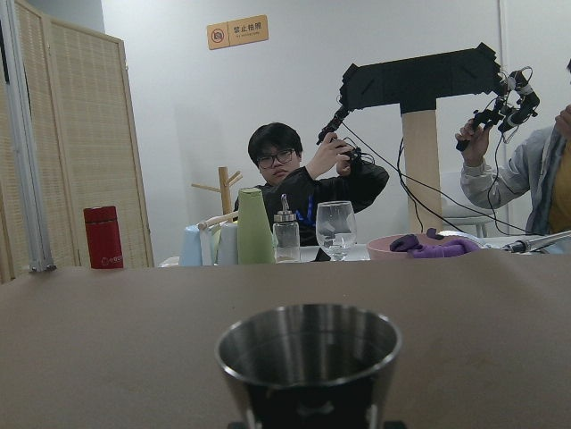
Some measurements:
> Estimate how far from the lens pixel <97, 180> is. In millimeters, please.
1749 mm
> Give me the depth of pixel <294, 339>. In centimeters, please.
12.7 cm
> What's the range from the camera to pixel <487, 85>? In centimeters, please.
112.9 cm
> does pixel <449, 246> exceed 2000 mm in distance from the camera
No
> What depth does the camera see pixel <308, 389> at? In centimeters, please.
8.7 cm
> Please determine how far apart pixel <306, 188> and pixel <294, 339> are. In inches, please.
46.6 in
